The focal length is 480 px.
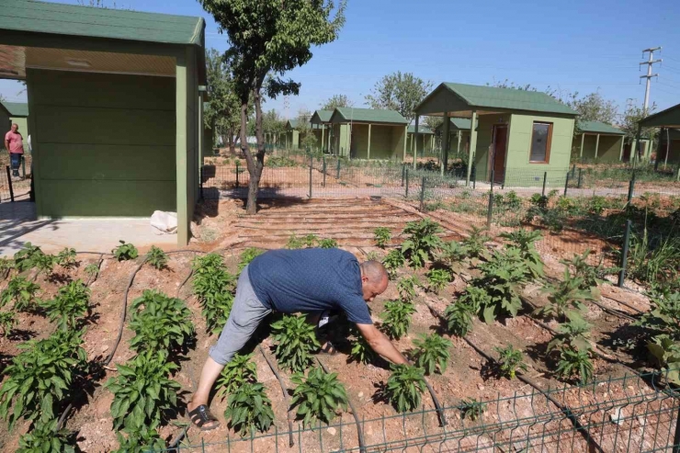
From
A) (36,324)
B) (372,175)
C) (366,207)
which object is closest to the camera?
(36,324)

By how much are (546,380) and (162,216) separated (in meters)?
7.03

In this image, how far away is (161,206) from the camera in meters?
9.88

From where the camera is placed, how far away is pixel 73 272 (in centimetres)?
634

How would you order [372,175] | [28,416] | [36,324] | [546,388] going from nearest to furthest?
[28,416], [546,388], [36,324], [372,175]

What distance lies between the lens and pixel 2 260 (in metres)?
6.09

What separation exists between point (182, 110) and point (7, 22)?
102 inches

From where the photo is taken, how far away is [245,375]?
13.8 ft

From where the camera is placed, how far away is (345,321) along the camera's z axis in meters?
5.16

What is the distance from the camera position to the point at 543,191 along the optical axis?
14836mm

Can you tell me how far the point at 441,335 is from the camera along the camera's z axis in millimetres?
5461

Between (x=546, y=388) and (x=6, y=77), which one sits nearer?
(x=546, y=388)

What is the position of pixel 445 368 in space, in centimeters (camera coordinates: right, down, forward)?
(92, 123, 420)

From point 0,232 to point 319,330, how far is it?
6557 millimetres

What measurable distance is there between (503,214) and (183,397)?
9.14 meters

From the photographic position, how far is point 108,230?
862 centimetres

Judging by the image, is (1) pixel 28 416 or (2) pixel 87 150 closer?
(1) pixel 28 416

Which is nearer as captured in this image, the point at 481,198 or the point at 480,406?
the point at 480,406

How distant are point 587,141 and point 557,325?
114ft

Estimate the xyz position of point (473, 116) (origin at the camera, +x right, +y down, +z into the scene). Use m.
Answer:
(4.84, -3.99, 17.44)

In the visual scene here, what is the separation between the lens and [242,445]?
3.62 metres

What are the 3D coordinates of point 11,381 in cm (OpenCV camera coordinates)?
(-234, 110, 343)

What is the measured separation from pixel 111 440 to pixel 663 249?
776 cm
